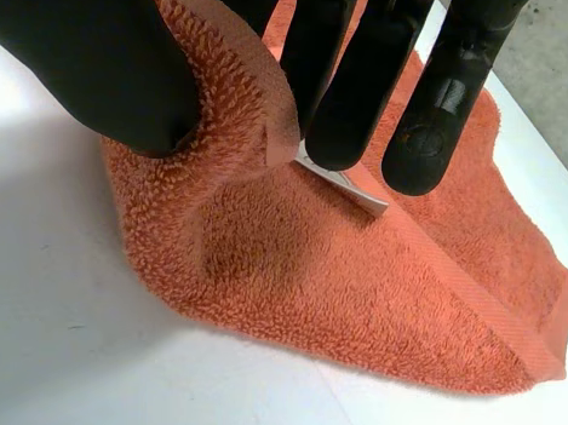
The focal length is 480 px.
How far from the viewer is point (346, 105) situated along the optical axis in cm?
12.2

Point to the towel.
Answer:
(368, 282)

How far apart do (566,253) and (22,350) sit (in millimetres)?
436

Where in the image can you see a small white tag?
(344, 184)

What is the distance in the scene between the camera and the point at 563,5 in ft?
1.787

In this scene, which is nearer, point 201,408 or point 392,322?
point 201,408

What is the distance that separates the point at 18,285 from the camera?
127 mm

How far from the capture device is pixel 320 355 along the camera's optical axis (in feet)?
0.592

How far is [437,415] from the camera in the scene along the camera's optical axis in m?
0.211

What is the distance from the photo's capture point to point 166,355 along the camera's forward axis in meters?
0.145

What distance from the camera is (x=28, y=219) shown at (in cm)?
13.6

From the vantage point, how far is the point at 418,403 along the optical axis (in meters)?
0.207

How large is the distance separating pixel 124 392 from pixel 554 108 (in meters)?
0.614

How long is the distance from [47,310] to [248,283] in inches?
2.43

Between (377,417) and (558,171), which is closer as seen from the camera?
(377,417)

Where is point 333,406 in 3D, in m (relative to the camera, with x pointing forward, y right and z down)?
(0.177, 0.018, 0.070)

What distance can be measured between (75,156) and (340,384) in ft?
0.413

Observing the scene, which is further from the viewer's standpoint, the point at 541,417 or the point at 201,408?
the point at 541,417

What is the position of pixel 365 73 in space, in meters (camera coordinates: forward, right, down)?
(0.122, 0.021, -0.036)
